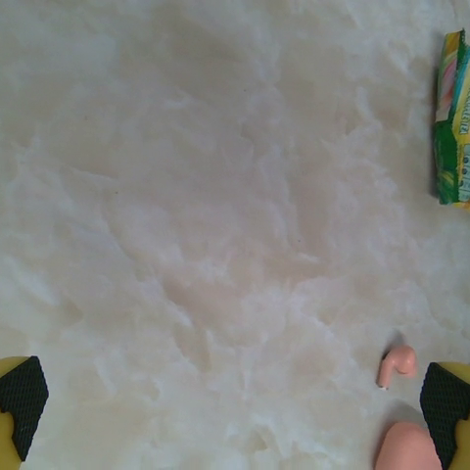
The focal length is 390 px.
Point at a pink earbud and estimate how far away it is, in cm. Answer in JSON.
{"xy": [400, 359], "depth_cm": 24.4}
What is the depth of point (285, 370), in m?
0.221
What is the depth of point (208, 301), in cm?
20.8
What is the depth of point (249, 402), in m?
0.210
